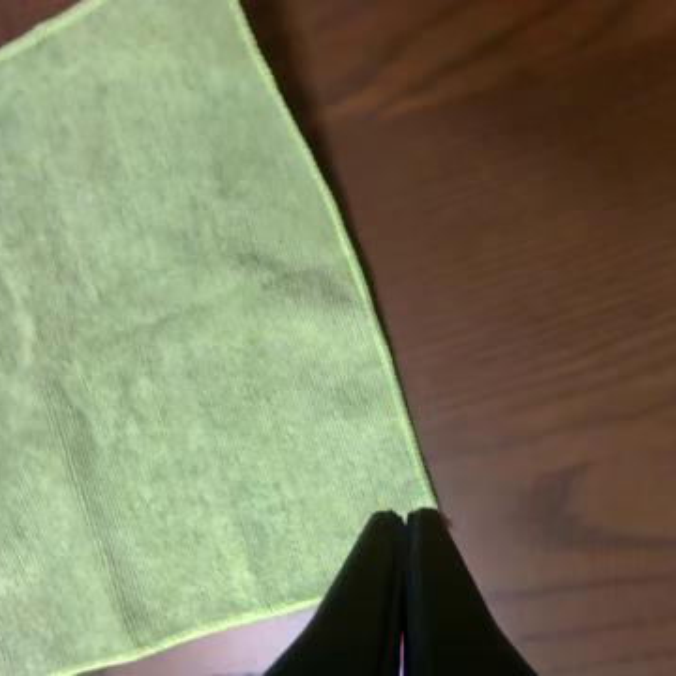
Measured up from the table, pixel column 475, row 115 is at 0.0 inches.
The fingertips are 7.5 inches off the table.
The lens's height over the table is 11.2 inches.
